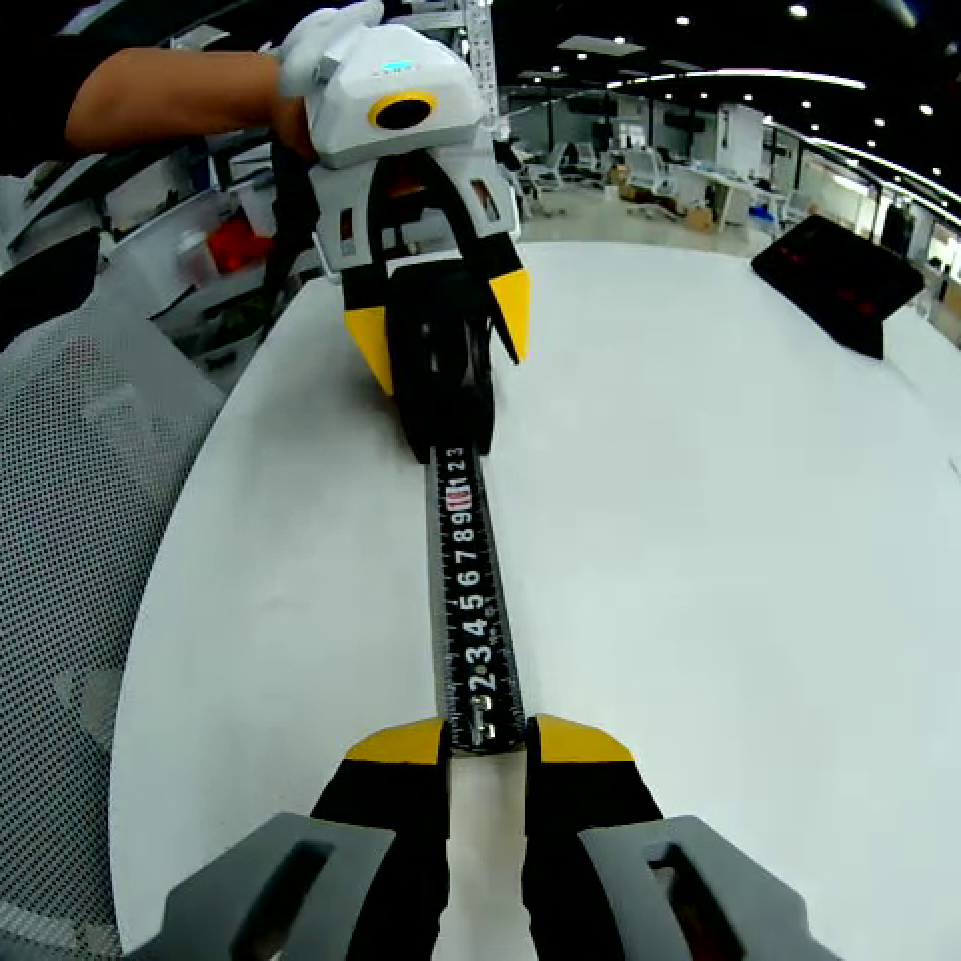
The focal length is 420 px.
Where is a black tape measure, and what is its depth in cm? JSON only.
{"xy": [477, 661], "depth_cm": 13.1}
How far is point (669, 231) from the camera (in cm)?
294.5
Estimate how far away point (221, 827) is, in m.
0.099
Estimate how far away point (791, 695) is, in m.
0.119
